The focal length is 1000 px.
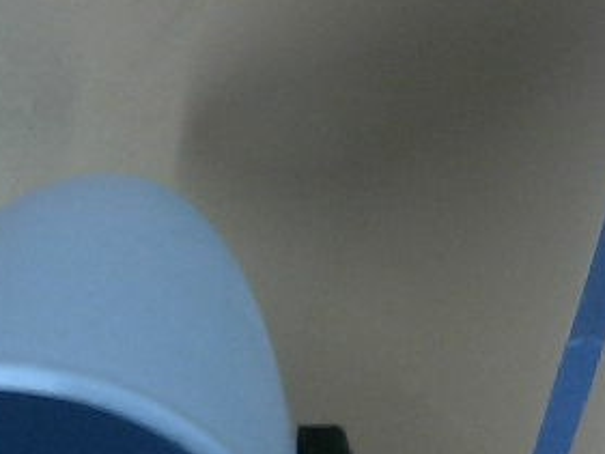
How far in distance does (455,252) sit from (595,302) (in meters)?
0.04

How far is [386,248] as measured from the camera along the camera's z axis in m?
0.27

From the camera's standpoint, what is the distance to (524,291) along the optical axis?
275 millimetres

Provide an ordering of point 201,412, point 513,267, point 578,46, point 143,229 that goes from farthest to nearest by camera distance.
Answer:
point 513,267 > point 578,46 > point 143,229 > point 201,412

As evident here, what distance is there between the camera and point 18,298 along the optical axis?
136 millimetres

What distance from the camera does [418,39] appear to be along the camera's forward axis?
24.9cm

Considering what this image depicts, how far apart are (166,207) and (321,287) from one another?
78 millimetres

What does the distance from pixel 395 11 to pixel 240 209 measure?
6.6cm

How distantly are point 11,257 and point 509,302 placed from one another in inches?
6.32

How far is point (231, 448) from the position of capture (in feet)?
0.40

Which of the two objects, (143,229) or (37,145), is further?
(37,145)

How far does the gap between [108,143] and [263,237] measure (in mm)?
48

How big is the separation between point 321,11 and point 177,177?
0.189ft

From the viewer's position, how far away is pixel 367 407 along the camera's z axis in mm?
287

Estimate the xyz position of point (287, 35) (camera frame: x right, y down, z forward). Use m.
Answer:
(-0.004, -0.048, 0.248)

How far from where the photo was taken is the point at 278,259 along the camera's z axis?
0.27 m

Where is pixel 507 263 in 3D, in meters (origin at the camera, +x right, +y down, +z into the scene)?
(0.054, 0.009, 0.272)

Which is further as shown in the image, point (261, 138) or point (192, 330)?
point (261, 138)

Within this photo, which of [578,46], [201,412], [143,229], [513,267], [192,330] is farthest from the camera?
[513,267]

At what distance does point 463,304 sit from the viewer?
27.6cm

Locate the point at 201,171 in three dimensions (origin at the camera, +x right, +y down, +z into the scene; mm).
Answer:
(-27, -15, 260)

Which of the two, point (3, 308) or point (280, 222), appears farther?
point (280, 222)

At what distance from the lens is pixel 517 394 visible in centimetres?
28.7
